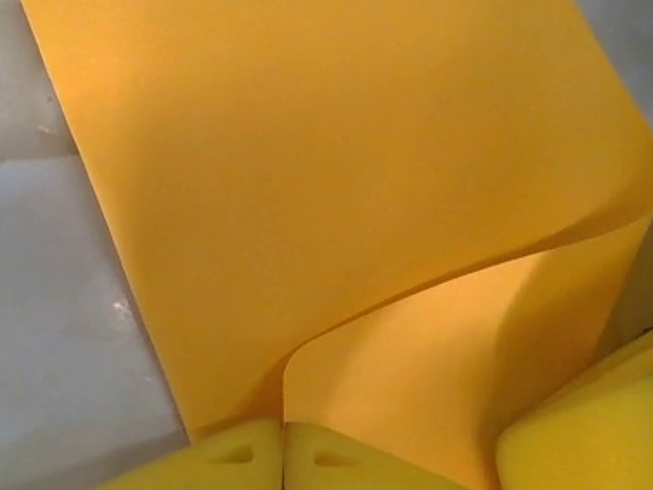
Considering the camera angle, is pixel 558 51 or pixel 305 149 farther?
pixel 558 51

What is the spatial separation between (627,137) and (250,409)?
0.090m

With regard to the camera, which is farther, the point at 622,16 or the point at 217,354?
the point at 622,16

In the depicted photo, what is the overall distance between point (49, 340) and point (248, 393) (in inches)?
1.11

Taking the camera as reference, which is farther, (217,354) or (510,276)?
(510,276)

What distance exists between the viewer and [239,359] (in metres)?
0.097

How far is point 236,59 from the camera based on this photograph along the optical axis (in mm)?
102

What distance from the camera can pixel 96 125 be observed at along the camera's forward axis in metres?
0.093

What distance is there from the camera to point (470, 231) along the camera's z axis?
116 mm

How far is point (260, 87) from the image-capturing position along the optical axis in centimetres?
10.3

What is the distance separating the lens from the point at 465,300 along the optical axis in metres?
0.113

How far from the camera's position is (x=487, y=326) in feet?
0.374

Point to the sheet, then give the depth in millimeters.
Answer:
[307, 83], 106 millimeters

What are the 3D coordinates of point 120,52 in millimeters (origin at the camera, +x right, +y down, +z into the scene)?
(-30, -28, 96)

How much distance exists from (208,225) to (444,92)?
1.91 inches

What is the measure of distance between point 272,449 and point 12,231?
0.044 metres

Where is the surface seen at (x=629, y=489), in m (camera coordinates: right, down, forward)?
(0.038, 0.030, 0.089)

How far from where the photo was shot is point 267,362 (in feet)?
0.322
